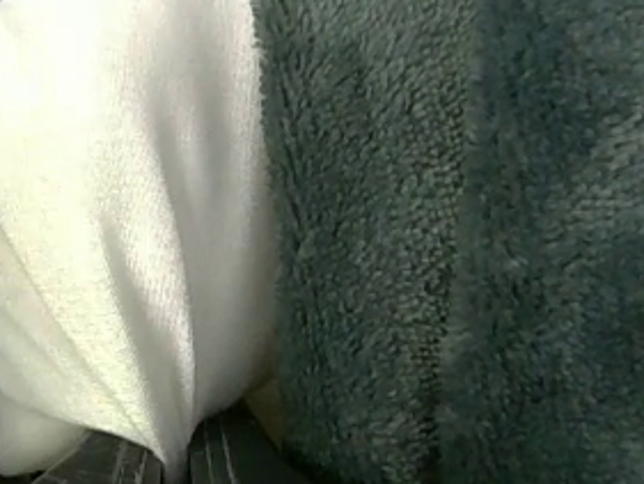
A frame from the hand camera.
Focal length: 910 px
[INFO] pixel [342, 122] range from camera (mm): 119
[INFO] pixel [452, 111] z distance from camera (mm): 117
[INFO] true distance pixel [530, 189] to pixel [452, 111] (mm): 14
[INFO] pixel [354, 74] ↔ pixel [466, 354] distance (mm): 38
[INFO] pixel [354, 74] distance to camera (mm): 120
